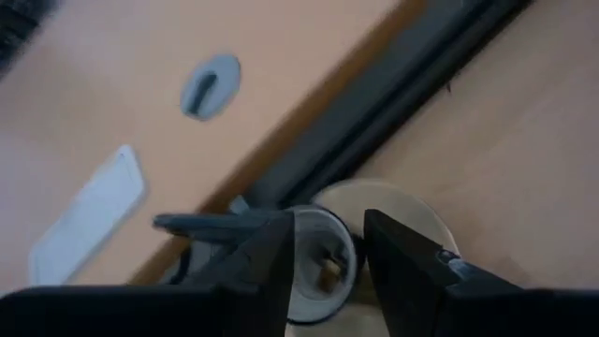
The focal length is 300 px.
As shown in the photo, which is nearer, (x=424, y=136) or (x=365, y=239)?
(x=365, y=239)

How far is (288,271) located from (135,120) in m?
0.299

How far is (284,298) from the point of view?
0.270ft

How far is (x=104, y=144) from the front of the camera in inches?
13.19

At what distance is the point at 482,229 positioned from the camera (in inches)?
5.50

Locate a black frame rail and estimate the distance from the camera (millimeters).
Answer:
[393,103], 170 millimeters

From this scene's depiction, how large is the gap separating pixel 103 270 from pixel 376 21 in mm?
301

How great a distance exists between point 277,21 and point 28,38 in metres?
0.691

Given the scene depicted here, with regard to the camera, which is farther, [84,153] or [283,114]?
[84,153]

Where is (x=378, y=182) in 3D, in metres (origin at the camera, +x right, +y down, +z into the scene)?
(0.040, 0.006, 0.157)

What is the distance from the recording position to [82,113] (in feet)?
1.276

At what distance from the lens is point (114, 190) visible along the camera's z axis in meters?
0.296

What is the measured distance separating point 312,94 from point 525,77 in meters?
0.121

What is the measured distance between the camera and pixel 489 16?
162mm

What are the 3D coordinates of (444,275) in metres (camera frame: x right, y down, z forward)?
(0.029, 0.022, 0.062)

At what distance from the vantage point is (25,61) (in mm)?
591

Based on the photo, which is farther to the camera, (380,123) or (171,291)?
(380,123)

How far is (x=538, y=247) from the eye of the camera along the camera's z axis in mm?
128
